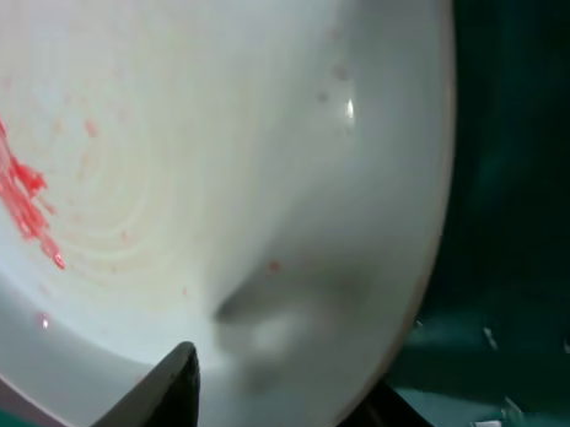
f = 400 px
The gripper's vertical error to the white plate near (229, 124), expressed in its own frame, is 5 centimetres up.
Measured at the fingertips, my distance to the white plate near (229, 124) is 6 centimetres.
